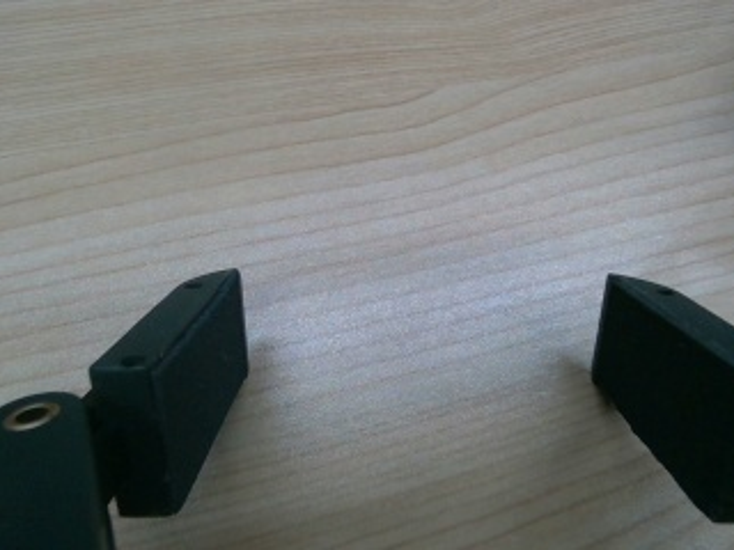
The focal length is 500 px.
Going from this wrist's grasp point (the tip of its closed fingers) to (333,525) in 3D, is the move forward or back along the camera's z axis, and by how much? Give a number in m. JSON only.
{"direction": "back", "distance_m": 0.019}

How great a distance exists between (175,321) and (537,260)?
0.086 m

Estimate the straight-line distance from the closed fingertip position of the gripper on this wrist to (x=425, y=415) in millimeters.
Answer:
24

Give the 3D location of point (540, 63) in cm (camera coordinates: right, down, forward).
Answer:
(5.4, -6.6, 15.4)

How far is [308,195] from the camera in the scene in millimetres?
130

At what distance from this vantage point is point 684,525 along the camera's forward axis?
94 mm

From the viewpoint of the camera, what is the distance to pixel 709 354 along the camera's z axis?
0.066 meters

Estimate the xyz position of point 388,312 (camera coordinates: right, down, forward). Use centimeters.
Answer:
(0.5, 0.9, 11.5)

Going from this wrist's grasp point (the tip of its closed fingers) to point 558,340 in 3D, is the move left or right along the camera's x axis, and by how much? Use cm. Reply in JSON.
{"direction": "right", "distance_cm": 3.2}

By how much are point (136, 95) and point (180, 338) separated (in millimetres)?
108

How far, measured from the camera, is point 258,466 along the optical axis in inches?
3.92

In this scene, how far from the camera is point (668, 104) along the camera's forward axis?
146 mm

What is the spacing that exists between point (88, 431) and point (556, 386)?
89 millimetres

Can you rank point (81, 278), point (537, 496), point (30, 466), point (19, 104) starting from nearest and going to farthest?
point (30, 466) < point (537, 496) < point (81, 278) < point (19, 104)

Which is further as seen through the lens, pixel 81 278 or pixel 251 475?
pixel 81 278

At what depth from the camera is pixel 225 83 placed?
149mm

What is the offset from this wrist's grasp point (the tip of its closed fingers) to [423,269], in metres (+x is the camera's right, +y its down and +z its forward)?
(0.002, -0.009, 0.007)

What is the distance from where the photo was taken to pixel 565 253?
4.81 inches

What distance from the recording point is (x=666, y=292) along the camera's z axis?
83 millimetres

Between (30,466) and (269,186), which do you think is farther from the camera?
(269,186)

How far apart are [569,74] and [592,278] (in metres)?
0.071

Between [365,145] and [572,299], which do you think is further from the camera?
[365,145]

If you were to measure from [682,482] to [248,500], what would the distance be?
0.075 metres

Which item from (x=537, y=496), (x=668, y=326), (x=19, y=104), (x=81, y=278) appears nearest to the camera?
(x=668, y=326)

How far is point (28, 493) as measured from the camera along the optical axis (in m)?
0.050

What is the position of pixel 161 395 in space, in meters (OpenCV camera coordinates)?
(-0.026, 0.015, 0.063)

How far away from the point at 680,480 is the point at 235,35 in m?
0.164
